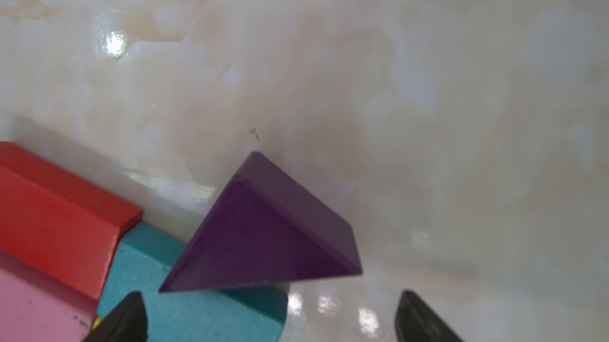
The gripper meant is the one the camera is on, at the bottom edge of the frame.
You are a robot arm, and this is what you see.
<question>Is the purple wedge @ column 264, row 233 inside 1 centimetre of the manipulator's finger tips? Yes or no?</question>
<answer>no</answer>
